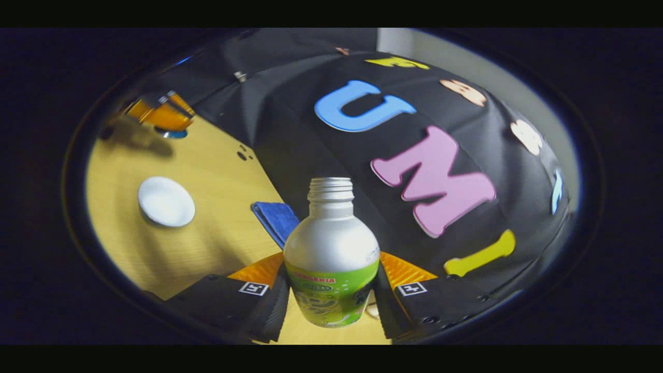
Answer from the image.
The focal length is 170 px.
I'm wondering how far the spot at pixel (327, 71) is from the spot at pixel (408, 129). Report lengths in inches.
around 15.5 in
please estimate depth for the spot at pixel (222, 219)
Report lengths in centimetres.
around 25.2 cm
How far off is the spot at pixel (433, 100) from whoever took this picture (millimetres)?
around 444 mm
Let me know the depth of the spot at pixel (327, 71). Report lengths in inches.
around 18.2 in
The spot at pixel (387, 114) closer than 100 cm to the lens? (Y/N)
Y
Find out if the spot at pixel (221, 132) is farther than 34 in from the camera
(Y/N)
N
